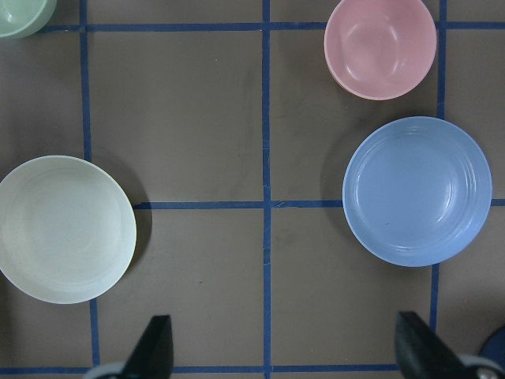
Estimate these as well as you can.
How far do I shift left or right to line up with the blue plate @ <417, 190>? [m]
Right 0.213 m
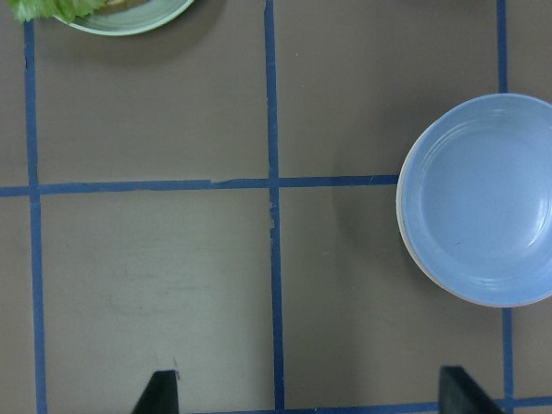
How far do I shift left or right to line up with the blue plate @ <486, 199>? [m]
Right 0.207 m
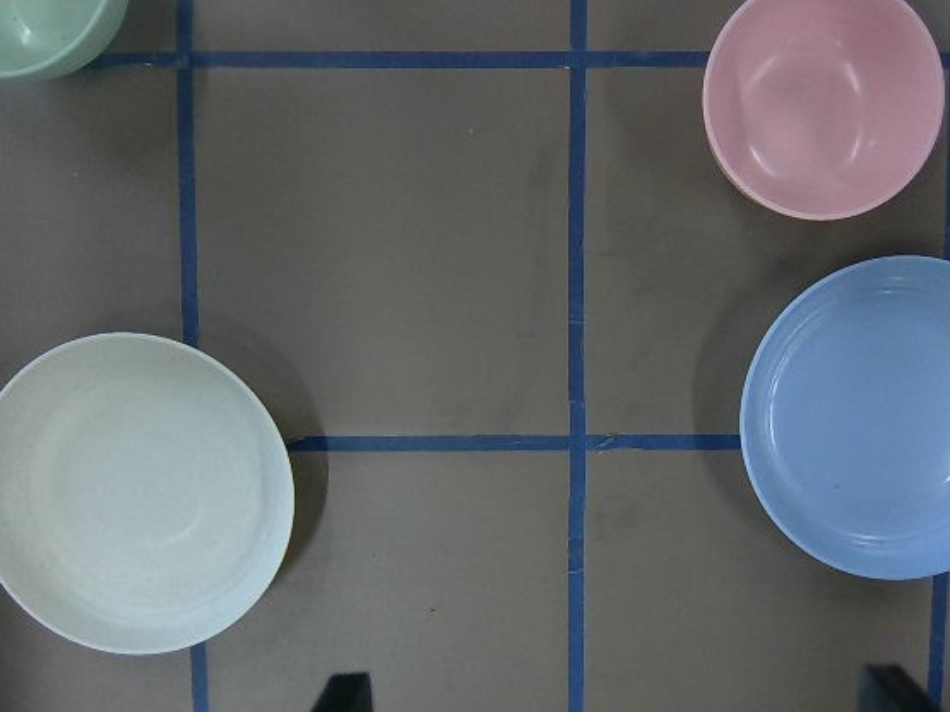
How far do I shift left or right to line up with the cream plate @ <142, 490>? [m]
Left 0.274 m
